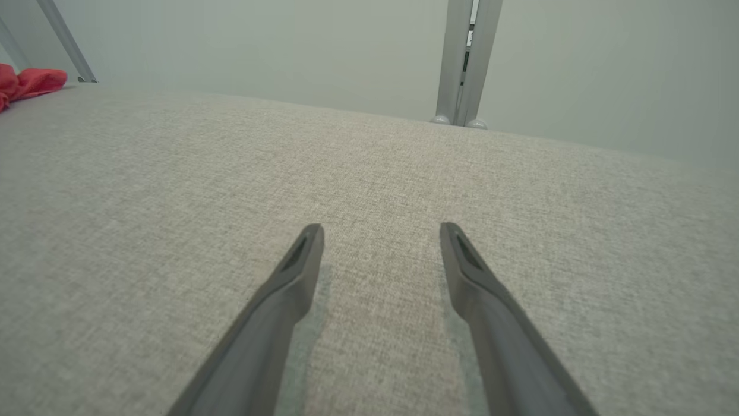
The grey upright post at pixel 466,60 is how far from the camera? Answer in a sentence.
In this image, the depth of the grey upright post at pixel 466,60 is roughly 452 millimeters.

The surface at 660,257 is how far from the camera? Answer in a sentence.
In this image, the depth of the surface at 660,257 is roughly 117 millimeters.

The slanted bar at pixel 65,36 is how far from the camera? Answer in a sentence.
In this image, the depth of the slanted bar at pixel 65,36 is roughly 689 millimeters.

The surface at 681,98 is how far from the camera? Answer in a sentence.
In this image, the depth of the surface at 681,98 is roughly 379 millimeters.

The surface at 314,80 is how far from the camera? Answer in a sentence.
In this image, the depth of the surface at 314,80 is roughly 561 millimeters.

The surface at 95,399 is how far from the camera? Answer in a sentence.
In this image, the depth of the surface at 95,399 is roughly 84 millimeters.

